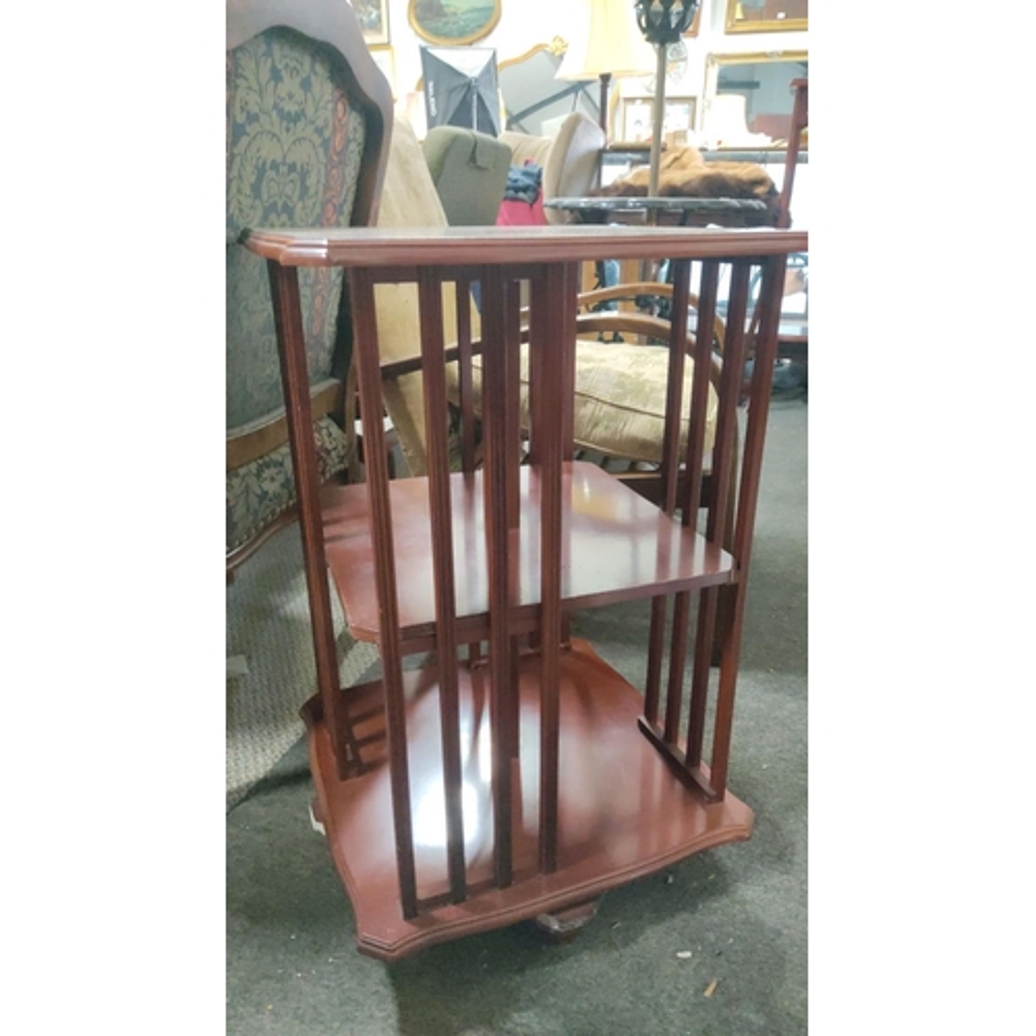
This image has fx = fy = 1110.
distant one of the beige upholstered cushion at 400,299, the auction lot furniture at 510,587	The beige upholstered cushion
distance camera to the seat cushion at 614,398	1.84 m
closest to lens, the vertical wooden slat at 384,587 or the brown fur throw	The vertical wooden slat
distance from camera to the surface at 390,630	1.16 m
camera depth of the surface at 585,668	1.67 m
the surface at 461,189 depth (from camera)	2.61 m
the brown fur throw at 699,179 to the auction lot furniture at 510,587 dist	2.13 m
